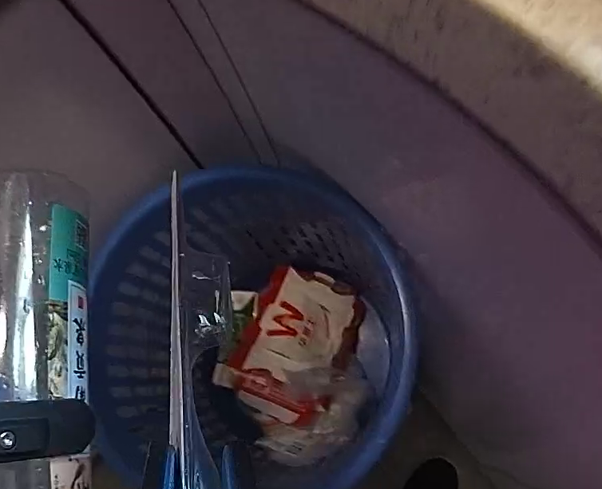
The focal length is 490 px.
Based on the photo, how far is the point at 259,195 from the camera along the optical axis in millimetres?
332

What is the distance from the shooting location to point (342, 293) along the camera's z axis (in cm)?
41.3

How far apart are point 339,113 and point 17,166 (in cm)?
19.4

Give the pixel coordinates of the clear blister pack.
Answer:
(188,437)

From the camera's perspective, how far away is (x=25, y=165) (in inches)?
10.44

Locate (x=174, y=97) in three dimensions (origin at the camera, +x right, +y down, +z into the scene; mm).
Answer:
(-82, -103, 318)

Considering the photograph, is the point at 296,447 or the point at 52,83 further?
the point at 296,447

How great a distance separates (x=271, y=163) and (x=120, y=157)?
0.125 metres

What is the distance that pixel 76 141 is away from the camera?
0.936ft

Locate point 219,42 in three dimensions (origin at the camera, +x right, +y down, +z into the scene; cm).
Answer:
(-4.1, -11.4, 25.6)

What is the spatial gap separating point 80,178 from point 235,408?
0.231 m

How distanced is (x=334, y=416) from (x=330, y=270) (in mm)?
126

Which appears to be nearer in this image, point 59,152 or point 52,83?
point 52,83

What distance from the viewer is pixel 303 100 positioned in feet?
0.755

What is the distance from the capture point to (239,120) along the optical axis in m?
0.365

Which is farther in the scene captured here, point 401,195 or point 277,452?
point 277,452

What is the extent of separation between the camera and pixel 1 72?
21.6cm

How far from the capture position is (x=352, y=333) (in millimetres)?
410
